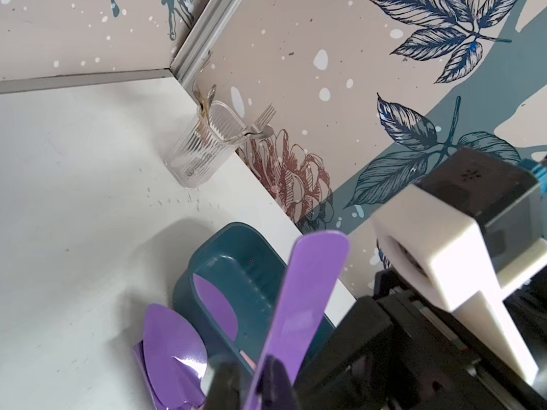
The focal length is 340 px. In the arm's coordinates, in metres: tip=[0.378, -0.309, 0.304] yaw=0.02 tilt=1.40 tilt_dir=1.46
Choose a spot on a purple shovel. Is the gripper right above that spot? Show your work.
Purple shovel: pixel (295, 328)
Where the gripper would land: (250, 374)
Gap right in the image ≈ 0.002 m
Gap up in the image ≈ 0.006 m
Image right, in the arm's axes = (cos(yaw), sin(yaw)) = (cos(0.02), sin(0.02)) = (1.000, 0.020)
Image up, in the arm's axes = (-sin(yaw), cos(yaw)) = (-0.020, 1.000)
Move = gap right · image right + gap up · image up = 0.002 · (1.000, 0.020) + 0.006 · (-0.020, 1.000) = (0.002, 0.006) m
New position = tip + move = (0.378, -0.309) + (0.002, 0.006) = (0.380, -0.303) m
Distance to move = √(0.002² + 0.006²) = 0.006 m
Lined up (within 0.02 m)? 0.006 < 0.02, so yes
